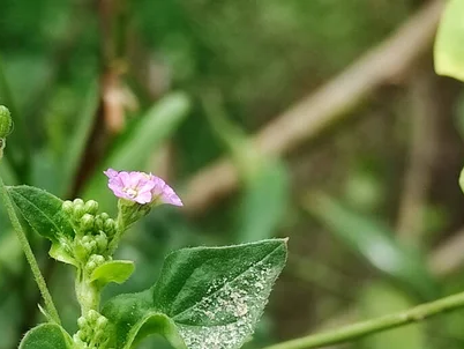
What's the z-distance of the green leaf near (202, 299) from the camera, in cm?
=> 13.9 centimeters
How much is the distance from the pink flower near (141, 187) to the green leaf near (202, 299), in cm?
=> 1.3 centimeters
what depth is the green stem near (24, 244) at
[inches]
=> 5.2 inches
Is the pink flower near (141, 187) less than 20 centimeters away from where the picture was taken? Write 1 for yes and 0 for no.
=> 1
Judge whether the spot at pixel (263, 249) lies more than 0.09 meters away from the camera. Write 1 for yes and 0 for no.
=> 1
